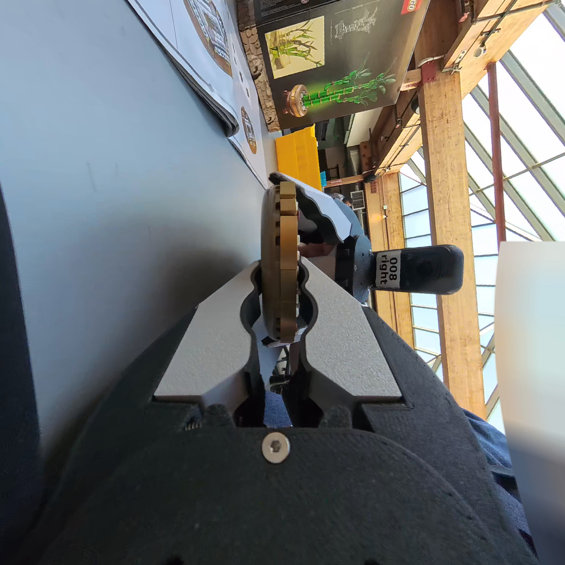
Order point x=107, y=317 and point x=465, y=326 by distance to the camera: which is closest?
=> point x=107, y=317
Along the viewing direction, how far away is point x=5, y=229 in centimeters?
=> Somewhere near 4.7 cm.
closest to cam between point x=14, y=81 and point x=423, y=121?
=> The closer one is point x=14, y=81.
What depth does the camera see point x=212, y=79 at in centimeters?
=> The depth is 18.1 cm.
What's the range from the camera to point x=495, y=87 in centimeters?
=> It's roughly 383.0 cm from the lens.
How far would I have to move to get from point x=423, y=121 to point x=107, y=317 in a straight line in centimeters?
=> About 560.5 cm, straight-line.
